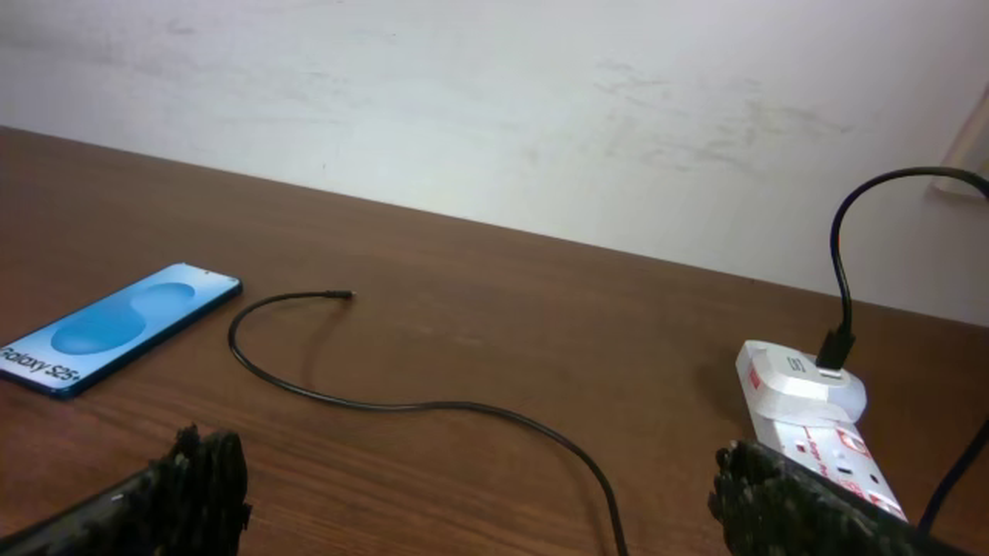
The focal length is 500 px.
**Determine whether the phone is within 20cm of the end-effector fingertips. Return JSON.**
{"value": false}

